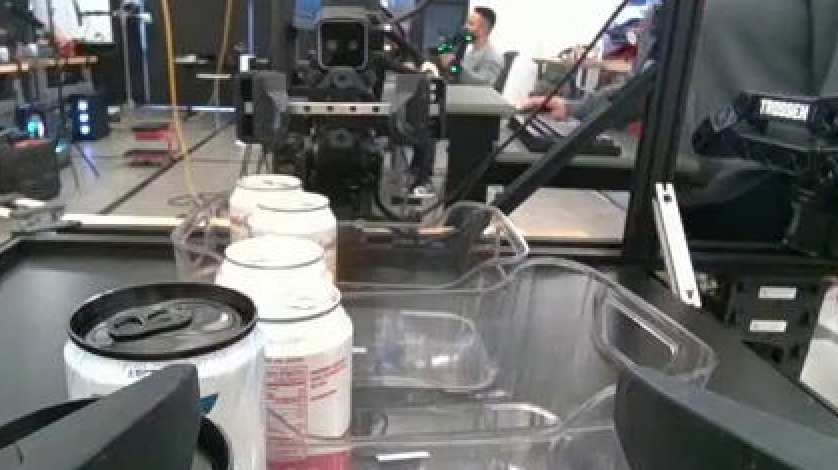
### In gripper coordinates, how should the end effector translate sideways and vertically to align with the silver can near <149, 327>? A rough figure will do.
left 3 in, then down 1 in

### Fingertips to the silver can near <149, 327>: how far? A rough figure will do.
4 in

